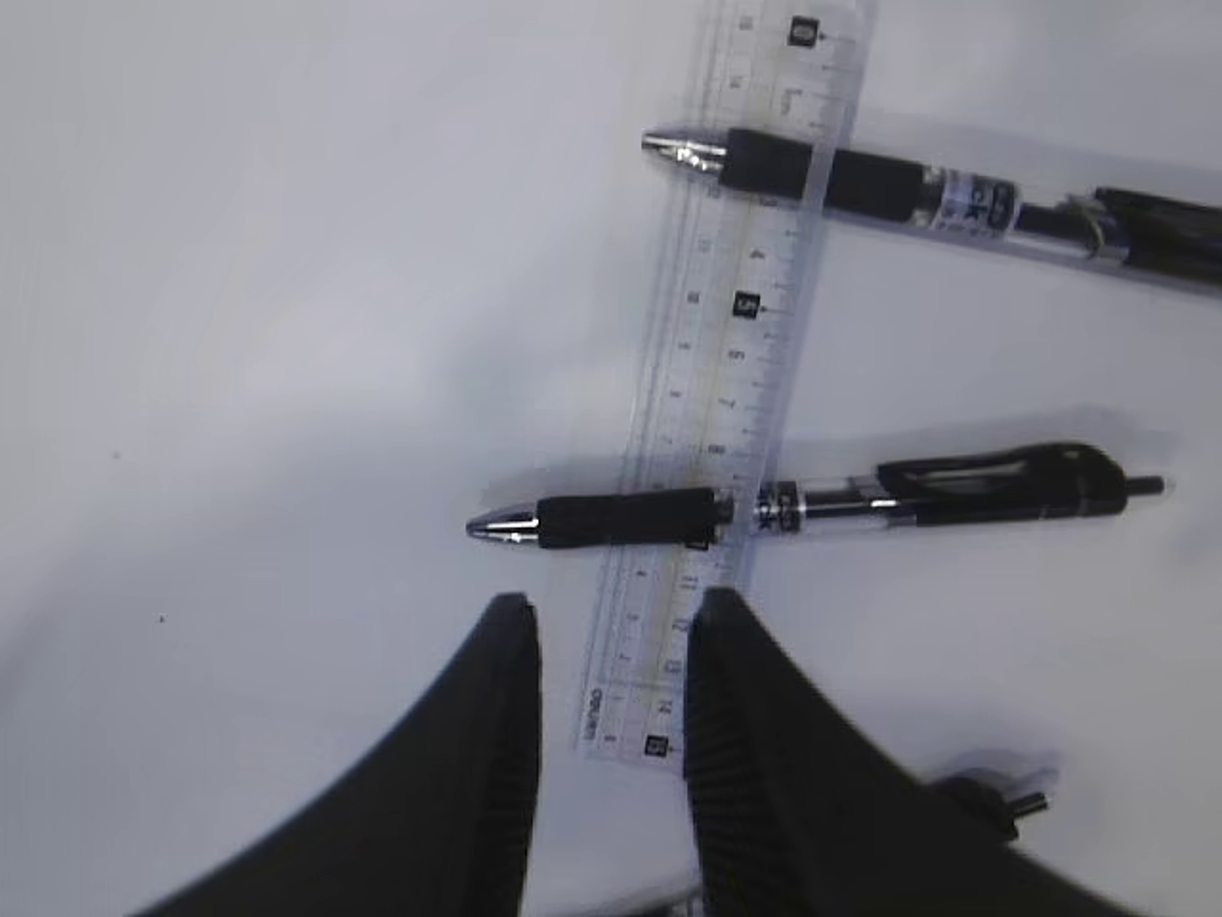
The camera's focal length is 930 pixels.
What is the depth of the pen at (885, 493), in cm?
19.7
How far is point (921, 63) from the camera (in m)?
0.186
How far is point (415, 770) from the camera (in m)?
0.078
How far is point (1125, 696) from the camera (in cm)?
21.8
